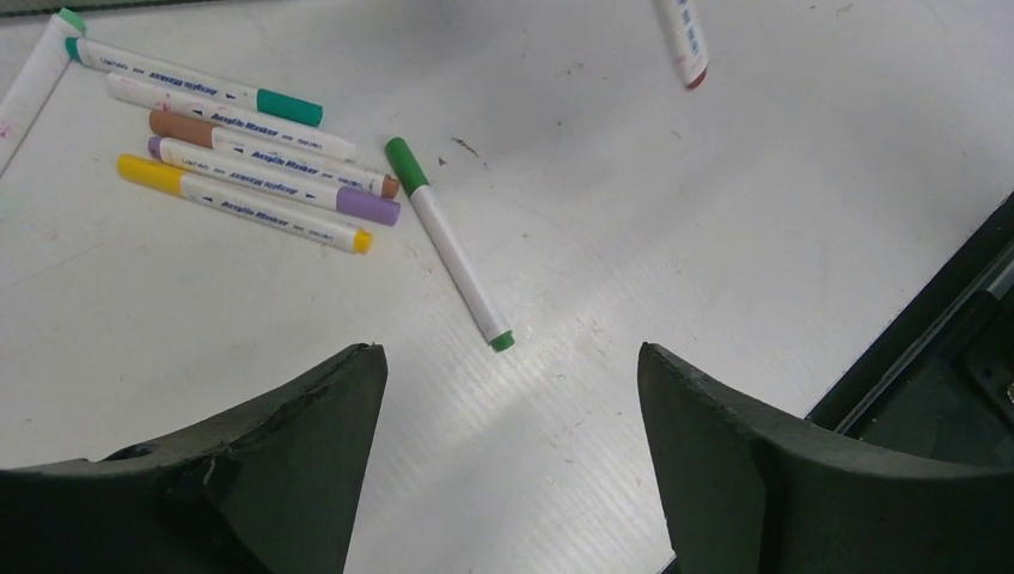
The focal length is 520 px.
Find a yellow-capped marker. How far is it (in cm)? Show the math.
Position in the image: (273, 212)
Endpoints: (117, 161), (371, 243)
Apparent size = sqrt((371 - 117)^2 + (243 - 161)^2) = 267 px
Real size: about 12.4 cm
Distance from the camera = focal length * real size / apparent size = 520 * 12.4 / 267 = 24.1 cm
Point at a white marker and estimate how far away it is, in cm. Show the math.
Position in the image: (146, 95)
Endpoints: (107, 83), (357, 151)
Apparent size = sqrt((357 - 107)^2 + (151 - 83)^2) = 259 px
Real size: about 12.4 cm
Distance from the camera = focal length * real size / apparent size = 520 * 12.4 / 259 = 24.9 cm
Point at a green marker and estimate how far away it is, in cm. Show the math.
Position in the image: (490, 319)
Endpoints: (392, 139), (506, 349)
Apparent size = sqrt((506 - 392)^2 + (349 - 139)^2) = 239 px
Real size: about 12.4 cm
Distance from the camera = focal length * real size / apparent size = 520 * 12.4 / 239 = 27.0 cm
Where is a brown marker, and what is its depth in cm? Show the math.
Position in the image: (173, 126)
Endpoints: (149, 120), (397, 189)
Apparent size = sqrt((397 - 149)^2 + (189 - 120)^2) = 257 px
Real size: about 12.4 cm
Distance from the camera = focal length * real size / apparent size = 520 * 12.4 / 257 = 25.1 cm
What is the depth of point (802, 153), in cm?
32.5
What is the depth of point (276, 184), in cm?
25.4
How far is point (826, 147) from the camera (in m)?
0.33
